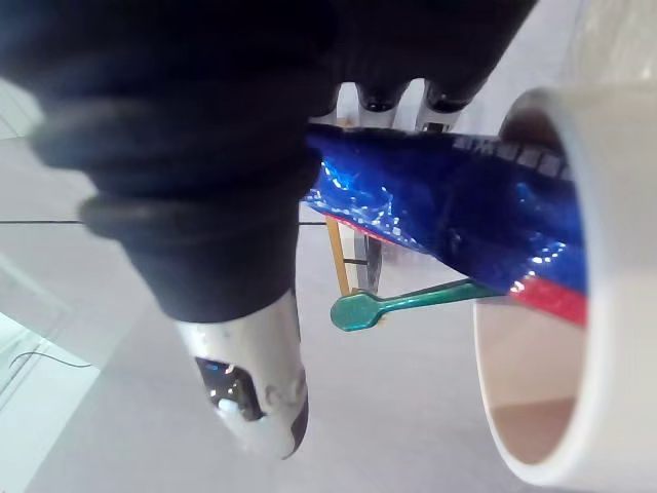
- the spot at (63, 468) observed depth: 35.2in
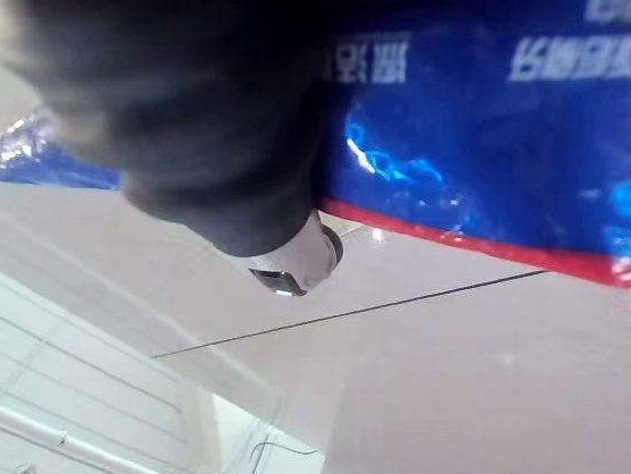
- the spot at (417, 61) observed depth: 2.5in
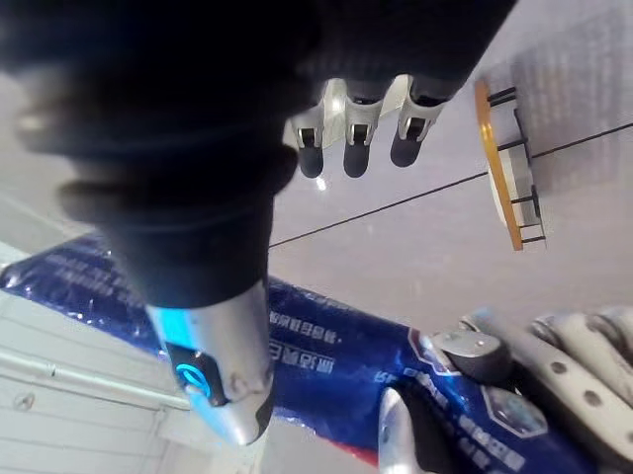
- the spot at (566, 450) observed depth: 3.0in
